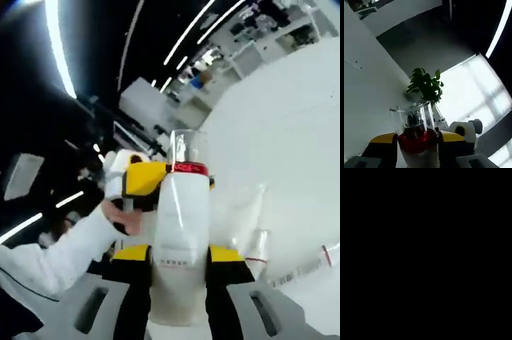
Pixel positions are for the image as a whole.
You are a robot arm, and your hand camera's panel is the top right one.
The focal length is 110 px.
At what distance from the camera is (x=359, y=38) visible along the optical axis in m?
0.453

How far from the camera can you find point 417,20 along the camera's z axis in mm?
3314

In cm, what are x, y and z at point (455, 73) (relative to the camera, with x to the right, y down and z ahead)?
(71.3, -27.3, 264.6)

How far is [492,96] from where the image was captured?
2321 millimetres

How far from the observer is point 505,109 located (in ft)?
7.041

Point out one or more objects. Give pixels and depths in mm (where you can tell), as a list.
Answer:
- green potted plant (426, 84): 888 mm
- white pump bottle (419, 166): 89 mm
- clear cap (412, 116)

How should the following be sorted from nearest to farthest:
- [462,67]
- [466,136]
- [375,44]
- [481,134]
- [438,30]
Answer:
[466,136] → [375,44] → [481,134] → [462,67] → [438,30]

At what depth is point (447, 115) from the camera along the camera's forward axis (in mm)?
2370

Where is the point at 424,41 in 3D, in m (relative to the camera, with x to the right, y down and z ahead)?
(-0.094, -1.266, 2.966)

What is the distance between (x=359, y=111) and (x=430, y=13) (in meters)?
4.258

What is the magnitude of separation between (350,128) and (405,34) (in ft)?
11.324

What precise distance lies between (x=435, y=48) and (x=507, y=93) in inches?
94.04

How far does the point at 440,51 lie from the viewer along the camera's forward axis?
2.816 metres

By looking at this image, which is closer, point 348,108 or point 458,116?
point 348,108

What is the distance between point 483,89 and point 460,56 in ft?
3.478

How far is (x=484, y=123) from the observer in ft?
7.088

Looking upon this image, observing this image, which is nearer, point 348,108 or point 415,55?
point 348,108

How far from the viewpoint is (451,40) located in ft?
9.494
